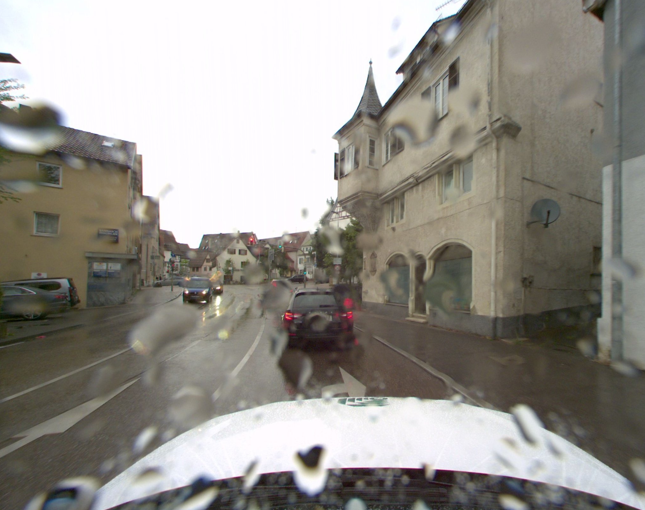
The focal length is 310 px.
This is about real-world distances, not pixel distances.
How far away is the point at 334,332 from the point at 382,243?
882cm

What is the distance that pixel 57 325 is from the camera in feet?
38.8

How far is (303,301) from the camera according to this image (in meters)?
6.78

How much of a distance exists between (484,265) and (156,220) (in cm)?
6395

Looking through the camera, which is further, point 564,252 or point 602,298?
point 564,252

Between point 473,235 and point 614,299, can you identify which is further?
point 473,235

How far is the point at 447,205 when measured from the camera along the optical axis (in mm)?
9924

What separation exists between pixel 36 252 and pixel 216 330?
1541cm

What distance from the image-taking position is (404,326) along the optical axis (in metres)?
10.4

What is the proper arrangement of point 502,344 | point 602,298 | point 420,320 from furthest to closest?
point 420,320, point 502,344, point 602,298

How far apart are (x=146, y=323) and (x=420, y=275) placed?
10.8 meters

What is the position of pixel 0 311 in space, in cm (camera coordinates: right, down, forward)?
(-899, 163, 977)

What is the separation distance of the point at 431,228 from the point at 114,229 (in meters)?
19.4

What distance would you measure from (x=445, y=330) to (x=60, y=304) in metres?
15.6

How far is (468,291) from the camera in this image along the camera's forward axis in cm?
916

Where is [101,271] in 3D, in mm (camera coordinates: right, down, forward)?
(-13178, 1102, 20383)

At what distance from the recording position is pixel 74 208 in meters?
20.2

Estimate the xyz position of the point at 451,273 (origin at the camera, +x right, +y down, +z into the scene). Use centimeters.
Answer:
(453, 62, 1021)

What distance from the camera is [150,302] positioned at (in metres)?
22.3

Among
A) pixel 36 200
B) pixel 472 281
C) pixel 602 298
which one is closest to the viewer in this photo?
pixel 602 298

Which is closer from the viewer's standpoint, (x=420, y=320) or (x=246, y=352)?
(x=246, y=352)

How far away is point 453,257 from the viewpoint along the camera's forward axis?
9692mm

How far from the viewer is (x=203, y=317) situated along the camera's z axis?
23333 millimetres
